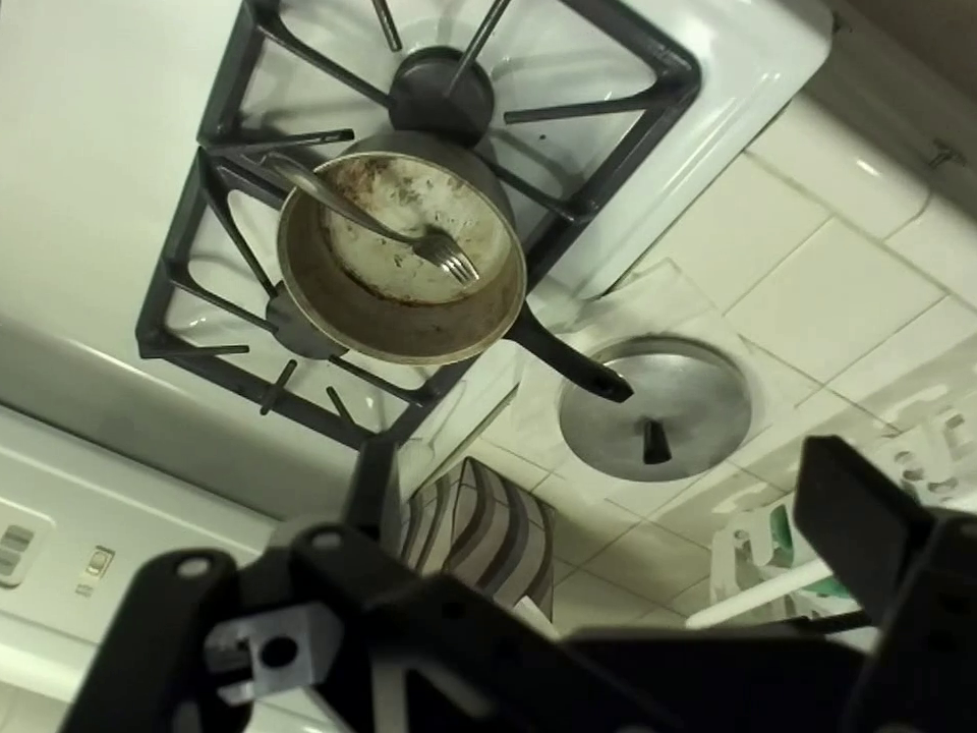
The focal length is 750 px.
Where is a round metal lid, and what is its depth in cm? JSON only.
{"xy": [692, 413], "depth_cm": 60.0}
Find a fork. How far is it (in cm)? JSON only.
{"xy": [440, 250], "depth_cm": 52.3}
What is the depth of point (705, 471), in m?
0.68
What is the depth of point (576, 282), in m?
0.57
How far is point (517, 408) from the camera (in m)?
0.66
